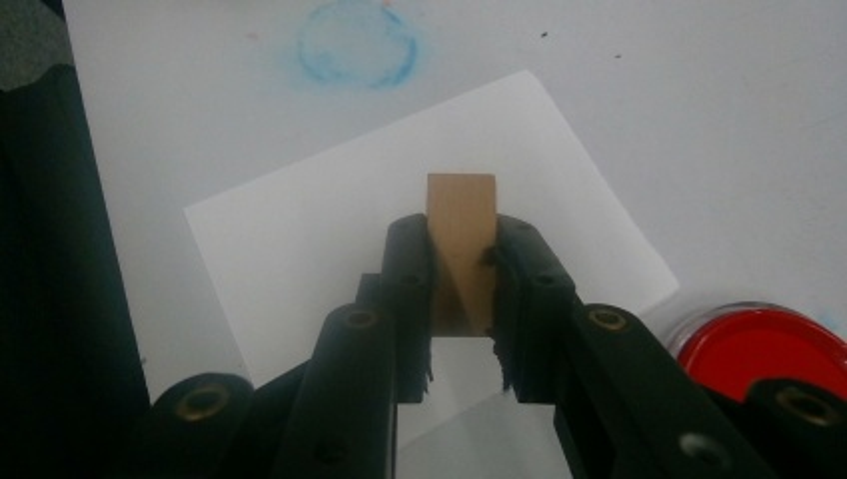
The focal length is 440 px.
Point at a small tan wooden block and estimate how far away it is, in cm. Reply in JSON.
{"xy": [460, 194], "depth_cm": 9.4}
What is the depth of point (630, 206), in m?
0.167
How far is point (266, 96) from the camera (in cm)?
16.8
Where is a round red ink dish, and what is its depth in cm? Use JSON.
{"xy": [752, 342], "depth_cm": 14.3}
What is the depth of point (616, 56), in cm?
18.8
